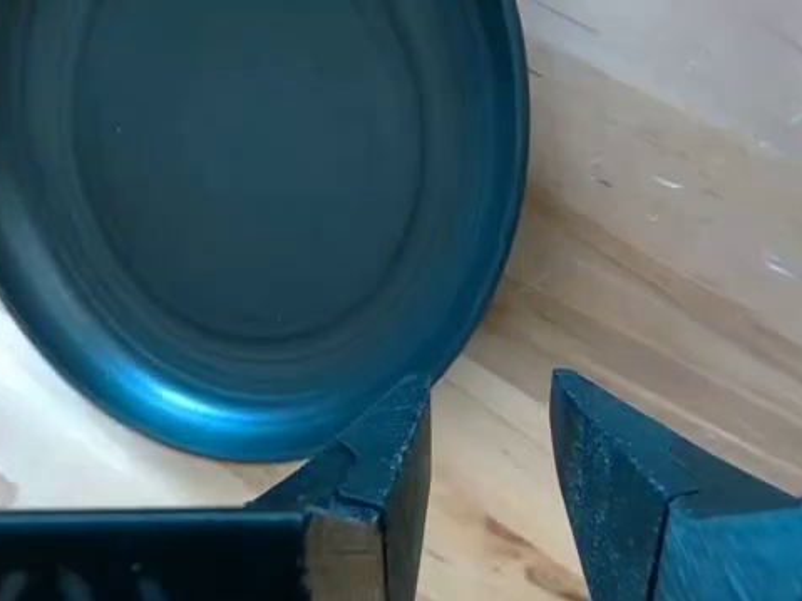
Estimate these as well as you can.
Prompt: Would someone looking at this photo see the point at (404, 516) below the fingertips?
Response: yes

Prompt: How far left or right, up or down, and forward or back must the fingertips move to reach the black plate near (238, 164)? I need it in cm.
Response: left by 7.5 / up by 3.6 / forward by 8.1

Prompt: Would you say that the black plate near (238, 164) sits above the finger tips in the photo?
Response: yes

